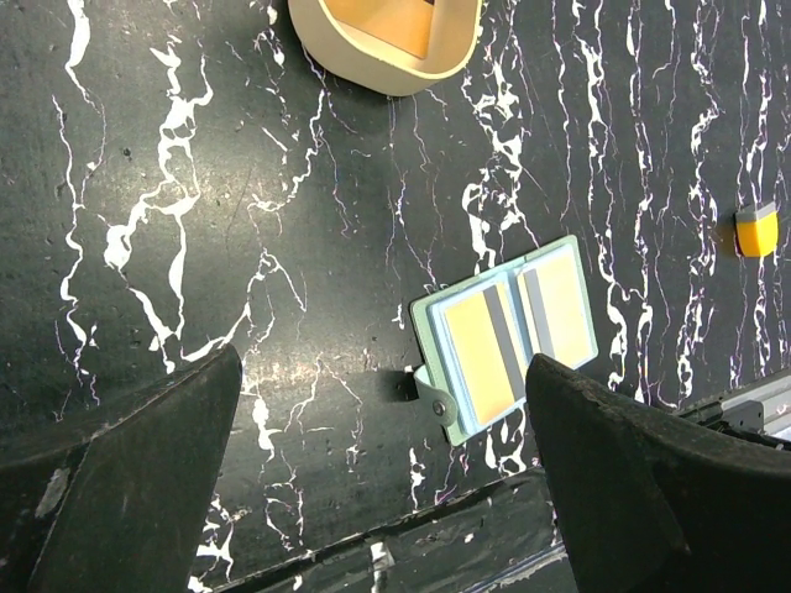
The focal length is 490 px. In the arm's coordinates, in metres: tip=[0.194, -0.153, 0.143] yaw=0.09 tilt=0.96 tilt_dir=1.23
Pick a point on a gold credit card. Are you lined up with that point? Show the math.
Gold credit card: at (399, 24)
Spot straight below the gripper: (259, 327)
Gap right in the picture ≈ 0.083 m
Gap up in the picture ≈ 0.181 m
Picture right, in the arm's axes = (cos(yaw), sin(yaw)) = (cos(0.09), sin(0.09)) = (0.996, 0.090)
Picture up, in the arm's axes = (-sin(yaw), cos(yaw)) = (-0.090, 0.996)
Move = gap right × picture right + gap up × picture up = 0.083 × (0.996, 0.090) + 0.181 × (-0.090, 0.996) = (0.066, 0.188) m
New position = tip + move = (0.194, -0.153) + (0.066, 0.188) = (0.260, 0.035) m
Distance to move = √(0.066² + 0.188²) = 0.199 m
Lined up (within 0.02 m)? 0.199 ≥ 0.02, so no
